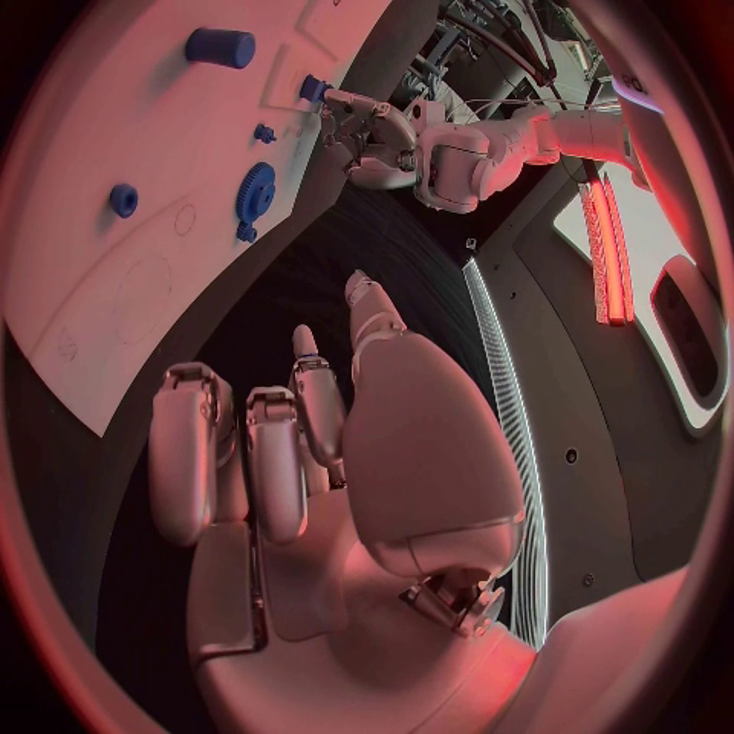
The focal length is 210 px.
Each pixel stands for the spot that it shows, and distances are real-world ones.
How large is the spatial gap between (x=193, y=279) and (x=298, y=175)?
0.725 ft

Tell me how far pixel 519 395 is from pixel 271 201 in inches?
71.35

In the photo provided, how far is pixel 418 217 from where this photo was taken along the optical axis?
2349 millimetres

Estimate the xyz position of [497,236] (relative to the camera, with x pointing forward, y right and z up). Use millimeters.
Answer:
(2185, 1822, 1392)

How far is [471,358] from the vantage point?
1.605 metres

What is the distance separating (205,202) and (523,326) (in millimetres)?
2127

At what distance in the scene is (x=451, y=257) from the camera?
252.3cm

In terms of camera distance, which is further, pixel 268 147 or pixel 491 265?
pixel 491 265

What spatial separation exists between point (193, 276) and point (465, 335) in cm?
191.3

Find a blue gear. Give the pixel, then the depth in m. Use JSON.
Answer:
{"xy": [256, 190], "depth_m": 0.173}

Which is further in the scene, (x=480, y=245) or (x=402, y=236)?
(x=480, y=245)

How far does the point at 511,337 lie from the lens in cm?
159.9

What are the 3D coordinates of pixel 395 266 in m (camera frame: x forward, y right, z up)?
(1.454, 0.256, 0.595)

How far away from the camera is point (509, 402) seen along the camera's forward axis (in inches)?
54.86

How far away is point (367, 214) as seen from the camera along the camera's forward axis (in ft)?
5.117

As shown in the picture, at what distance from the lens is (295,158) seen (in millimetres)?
229

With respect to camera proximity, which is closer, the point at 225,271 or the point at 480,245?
the point at 225,271

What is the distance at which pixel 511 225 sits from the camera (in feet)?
6.510
